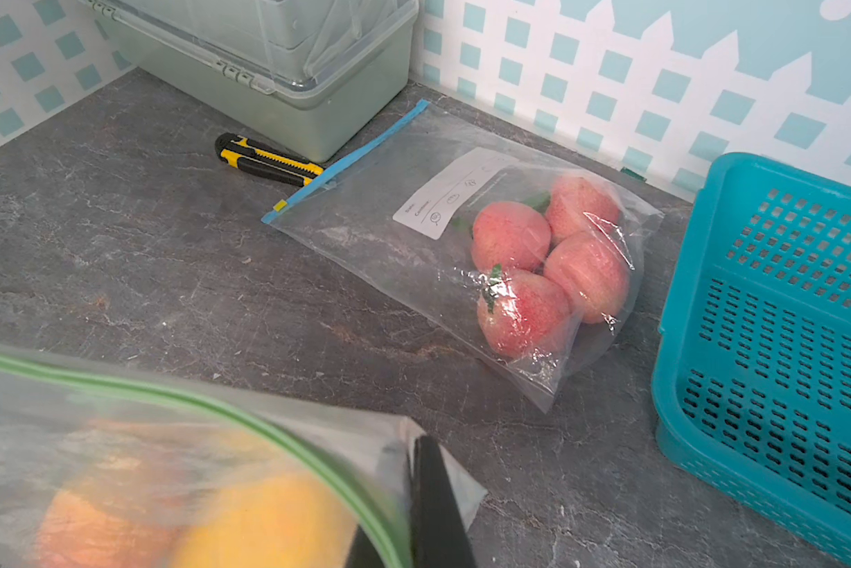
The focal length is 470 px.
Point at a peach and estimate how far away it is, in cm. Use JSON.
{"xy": [513, 235], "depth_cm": 42.0}
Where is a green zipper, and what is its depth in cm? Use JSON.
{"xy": [388, 535], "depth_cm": 7.0}
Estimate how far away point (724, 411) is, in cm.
37.9
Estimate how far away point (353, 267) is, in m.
0.467
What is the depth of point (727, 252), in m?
0.449
